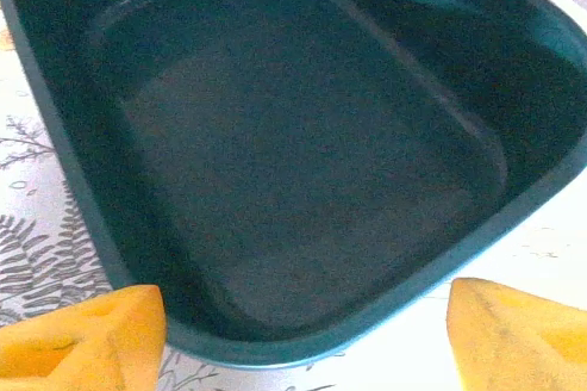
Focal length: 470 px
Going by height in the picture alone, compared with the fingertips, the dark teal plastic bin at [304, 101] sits higher.
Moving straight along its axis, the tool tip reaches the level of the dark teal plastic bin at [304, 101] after 138 mm.
